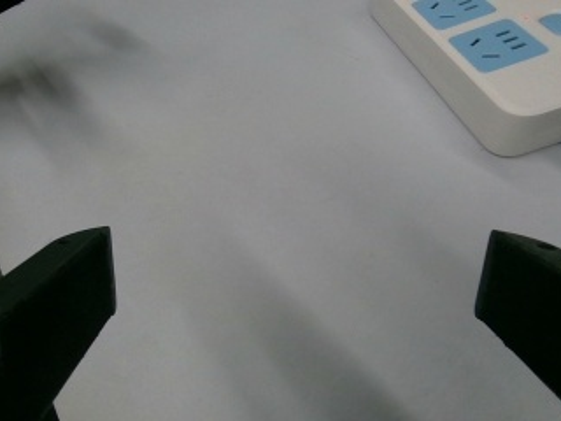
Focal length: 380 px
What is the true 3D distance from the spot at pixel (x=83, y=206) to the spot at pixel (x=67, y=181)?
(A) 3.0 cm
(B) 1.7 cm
A
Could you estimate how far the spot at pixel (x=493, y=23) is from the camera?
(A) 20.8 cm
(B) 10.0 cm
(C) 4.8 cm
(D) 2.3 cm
A
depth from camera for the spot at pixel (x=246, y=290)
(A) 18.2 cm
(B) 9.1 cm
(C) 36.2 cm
A
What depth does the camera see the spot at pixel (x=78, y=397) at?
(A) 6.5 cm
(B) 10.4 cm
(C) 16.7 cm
C
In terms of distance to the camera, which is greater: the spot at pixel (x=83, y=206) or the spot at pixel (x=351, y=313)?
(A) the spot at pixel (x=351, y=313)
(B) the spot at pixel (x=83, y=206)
B
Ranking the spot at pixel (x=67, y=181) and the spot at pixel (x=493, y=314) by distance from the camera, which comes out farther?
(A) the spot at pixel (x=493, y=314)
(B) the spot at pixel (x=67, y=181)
B
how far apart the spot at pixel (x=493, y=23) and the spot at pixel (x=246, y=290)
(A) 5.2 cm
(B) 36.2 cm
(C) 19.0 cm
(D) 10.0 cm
C
